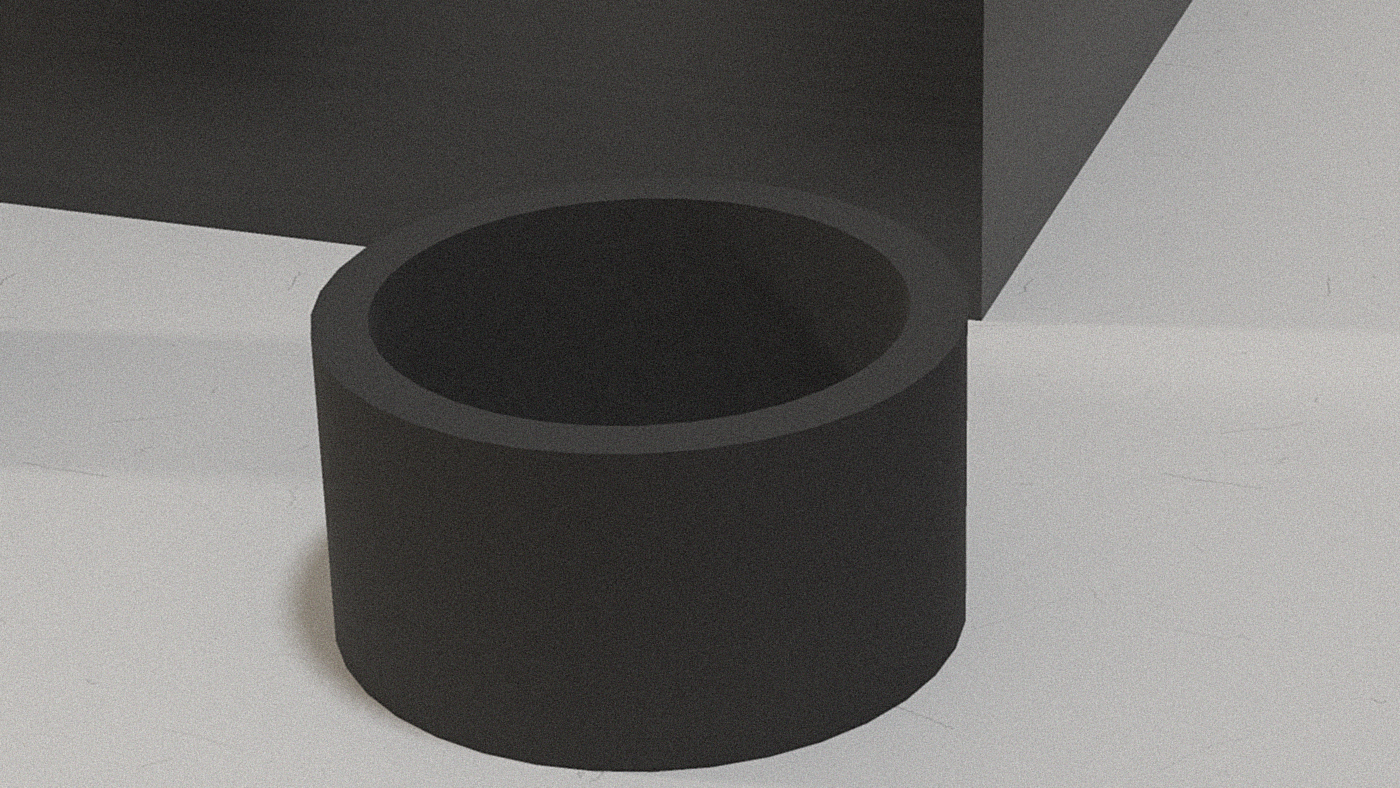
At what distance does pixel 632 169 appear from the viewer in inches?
24.31

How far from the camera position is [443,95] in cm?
62.4

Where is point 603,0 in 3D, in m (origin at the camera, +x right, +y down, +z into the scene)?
(-0.016, -0.066, 0.605)

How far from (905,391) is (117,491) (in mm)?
146

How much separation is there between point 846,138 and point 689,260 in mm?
70

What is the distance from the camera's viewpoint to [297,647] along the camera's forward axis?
0.51 m

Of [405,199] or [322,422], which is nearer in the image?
[322,422]

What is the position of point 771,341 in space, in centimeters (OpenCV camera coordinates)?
(1.1, -0.8, 54.1)

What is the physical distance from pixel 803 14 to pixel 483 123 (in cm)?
6.4

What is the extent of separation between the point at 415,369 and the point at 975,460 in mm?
93

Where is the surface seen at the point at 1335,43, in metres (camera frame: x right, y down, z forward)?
(0.128, -0.070, 0.721)

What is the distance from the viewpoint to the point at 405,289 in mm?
519

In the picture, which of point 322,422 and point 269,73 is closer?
point 322,422

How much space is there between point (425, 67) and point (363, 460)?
155mm

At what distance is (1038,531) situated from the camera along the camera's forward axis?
540mm

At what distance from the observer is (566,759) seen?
1.583ft

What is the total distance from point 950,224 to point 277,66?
12.4 centimetres

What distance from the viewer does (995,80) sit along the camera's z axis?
0.60 meters

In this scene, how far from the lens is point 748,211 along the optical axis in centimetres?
53.3

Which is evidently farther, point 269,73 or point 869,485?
point 269,73

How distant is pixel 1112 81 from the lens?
0.68 metres
